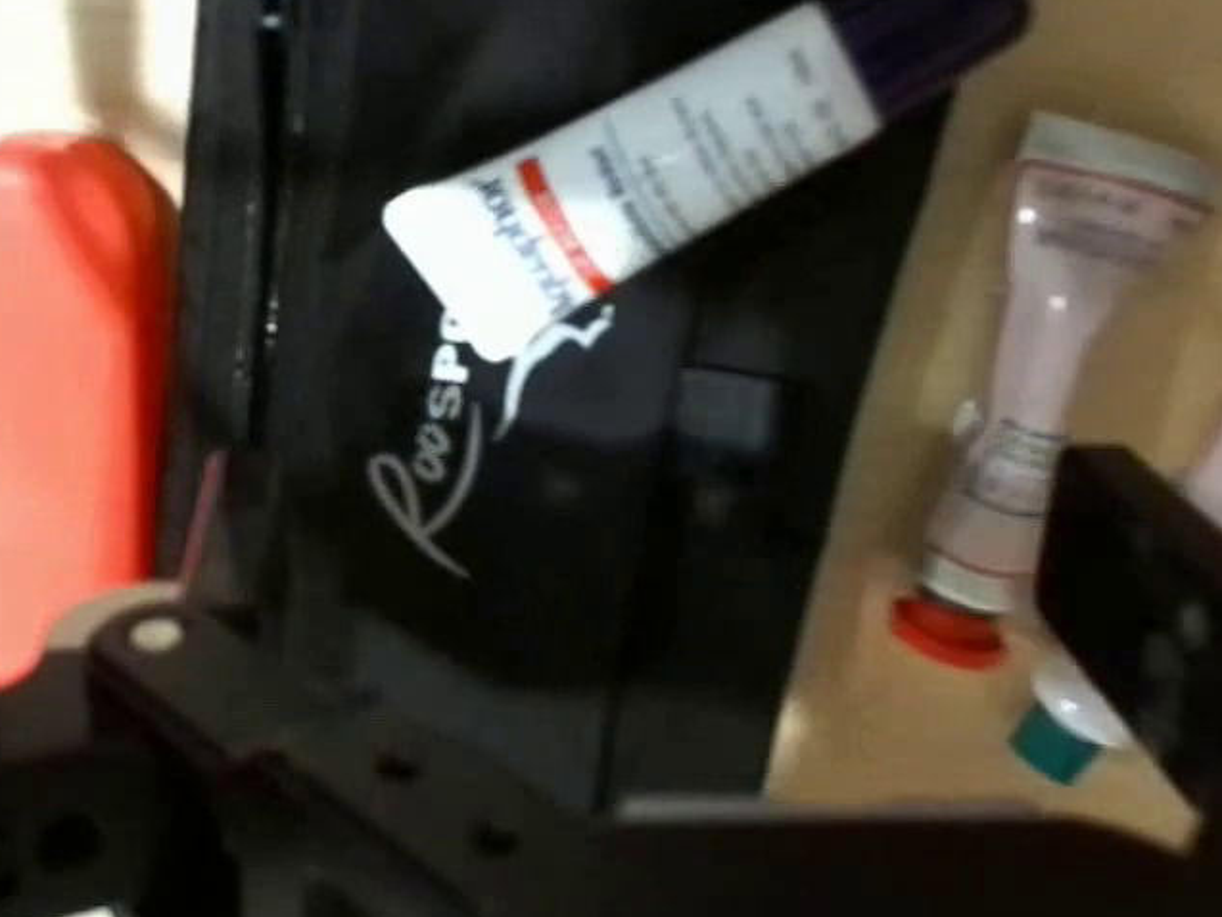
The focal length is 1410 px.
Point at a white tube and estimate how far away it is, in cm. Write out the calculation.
Location: (632, 165)
Edges: (431, 293), (1023, 10)
Size in the image = sqrt((1023 - 431)^2 + (293 - 10)^2) = 656 px
Real size: about 8.3 cm
Depth = focal length * real size / size in the image = 1410 * 8.3 / 656 = 17.8 cm
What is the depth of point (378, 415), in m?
0.205
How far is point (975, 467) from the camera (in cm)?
20.3
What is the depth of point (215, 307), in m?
0.194
